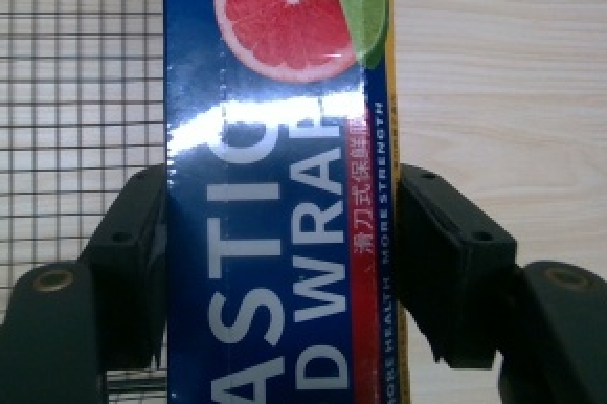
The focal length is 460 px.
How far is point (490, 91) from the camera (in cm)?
28.8
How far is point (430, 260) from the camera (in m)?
0.078
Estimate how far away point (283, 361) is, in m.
0.084
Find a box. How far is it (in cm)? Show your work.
Pixel: (285, 338)
Endpoints: (168, 170), (396, 168)
Apparent span = sqrt((396 - 168)**2 + (170 - 168)**2) = 228 px
Actual span ~ 4.4 cm
Distance from the camera = focal length * actual span / apparent span = 460 * 4.4 / 228 = 8.9 cm
